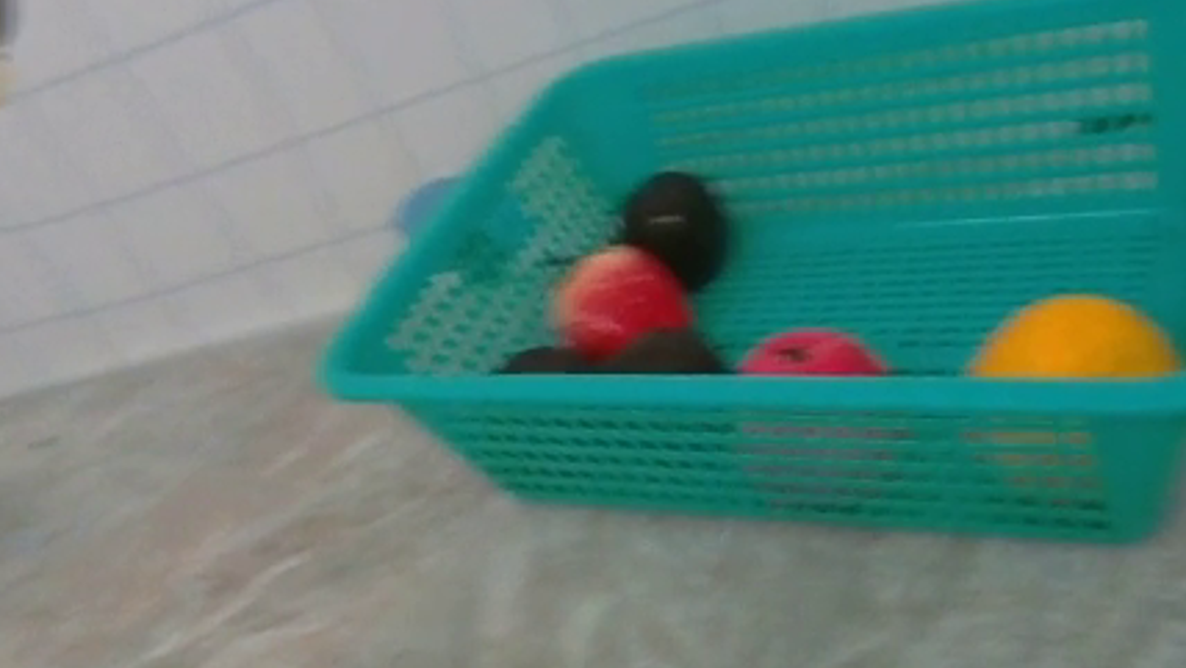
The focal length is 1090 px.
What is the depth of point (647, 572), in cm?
44.2
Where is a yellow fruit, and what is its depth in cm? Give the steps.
Pixel: (1062, 336)
Edge pixels: (990, 336), (1165, 336)
Span in pixels = 1165 - 990 = 175 px
Real span ~ 5.5 cm
Distance from the camera = focal length * real span / span in pixels = 1090 * 5.5 / 175 = 34.3 cm
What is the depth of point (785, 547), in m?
0.43
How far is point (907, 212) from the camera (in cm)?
55.1
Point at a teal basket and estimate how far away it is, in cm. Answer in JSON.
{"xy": [935, 170], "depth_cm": 53.4}
